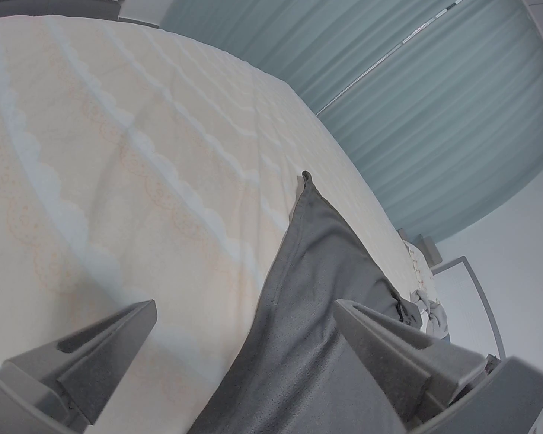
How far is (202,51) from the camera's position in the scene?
0.318 meters

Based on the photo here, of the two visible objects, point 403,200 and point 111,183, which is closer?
point 111,183

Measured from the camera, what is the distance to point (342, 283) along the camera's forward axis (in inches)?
9.41

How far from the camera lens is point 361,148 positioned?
141.1cm

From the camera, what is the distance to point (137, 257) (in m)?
0.087

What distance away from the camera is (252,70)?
57.3 centimetres

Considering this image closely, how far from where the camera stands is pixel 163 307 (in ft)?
0.282

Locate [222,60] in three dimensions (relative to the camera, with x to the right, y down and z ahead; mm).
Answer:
(-109, -381, 377)

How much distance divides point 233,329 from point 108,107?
0.190 meters

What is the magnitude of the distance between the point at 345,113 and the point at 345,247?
1.358m

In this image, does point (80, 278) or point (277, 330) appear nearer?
point (80, 278)

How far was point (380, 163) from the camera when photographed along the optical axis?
56.36 inches

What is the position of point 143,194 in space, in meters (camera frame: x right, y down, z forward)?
(-0.080, -0.014, 0.105)

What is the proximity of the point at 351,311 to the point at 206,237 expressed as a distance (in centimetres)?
9.9

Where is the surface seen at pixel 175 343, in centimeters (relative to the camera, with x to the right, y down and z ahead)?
(-4.7, 6.6, 8.1)

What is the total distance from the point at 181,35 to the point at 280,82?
752mm

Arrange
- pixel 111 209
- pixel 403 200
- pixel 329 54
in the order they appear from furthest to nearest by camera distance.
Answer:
pixel 403 200
pixel 329 54
pixel 111 209

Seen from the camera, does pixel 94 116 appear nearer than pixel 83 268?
No

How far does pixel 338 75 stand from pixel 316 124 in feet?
2.180

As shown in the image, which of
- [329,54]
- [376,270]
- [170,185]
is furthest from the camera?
[329,54]

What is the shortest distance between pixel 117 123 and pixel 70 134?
3.8 centimetres

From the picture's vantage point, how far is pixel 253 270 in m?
0.146

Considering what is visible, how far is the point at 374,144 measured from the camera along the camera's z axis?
4.497 feet
